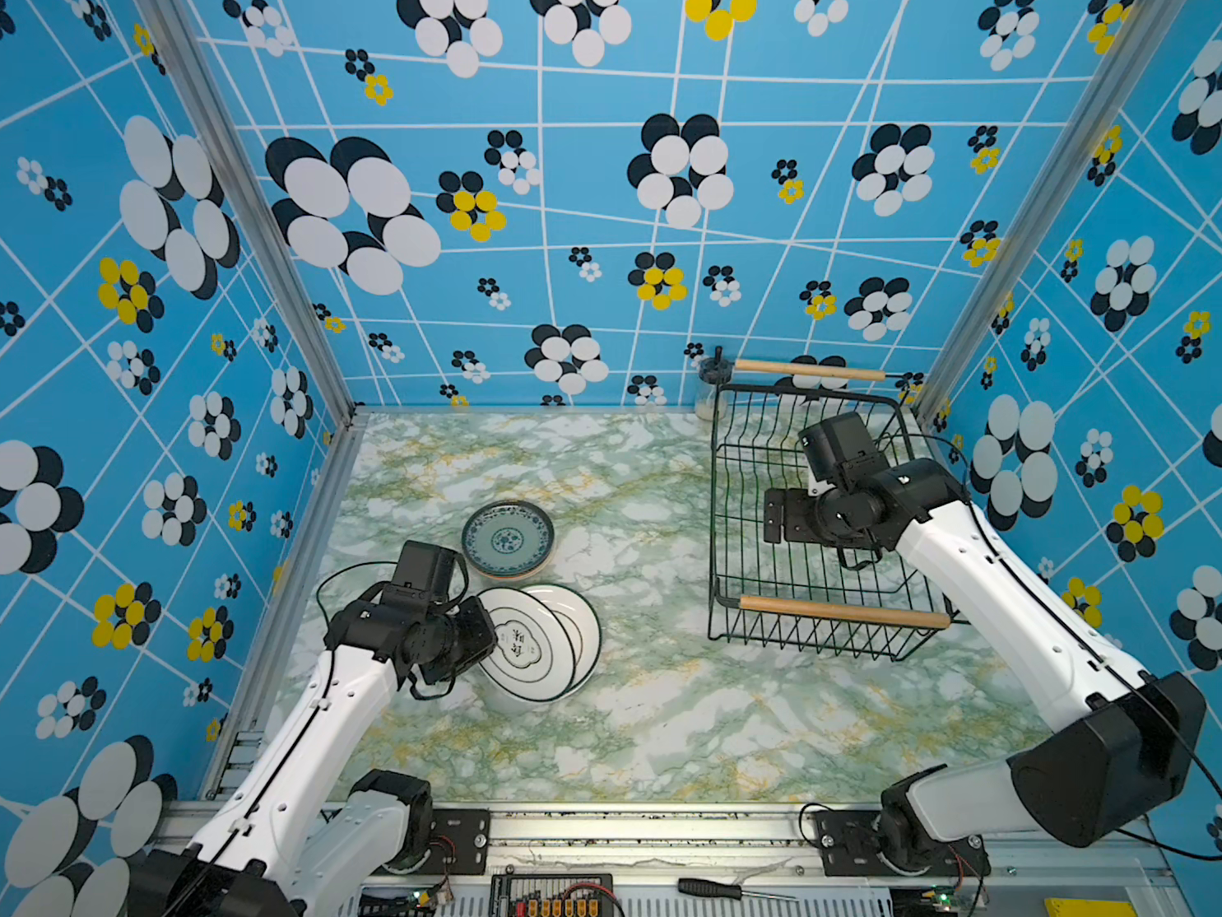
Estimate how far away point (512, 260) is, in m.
1.021
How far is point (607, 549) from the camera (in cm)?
102.7
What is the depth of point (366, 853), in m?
0.581
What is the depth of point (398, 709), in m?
0.862
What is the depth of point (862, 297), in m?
1.072
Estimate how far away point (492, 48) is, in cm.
78.6
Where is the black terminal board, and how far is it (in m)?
(538, 901), 0.698 m
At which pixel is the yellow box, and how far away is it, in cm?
(1066, 915), 69.6 cm
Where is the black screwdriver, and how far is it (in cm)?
(721, 889), 71.4 cm
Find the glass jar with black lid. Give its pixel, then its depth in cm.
(714, 372), 115.6 cm
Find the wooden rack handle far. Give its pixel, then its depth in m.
(798, 369), 1.015 m
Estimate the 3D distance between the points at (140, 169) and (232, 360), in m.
0.269
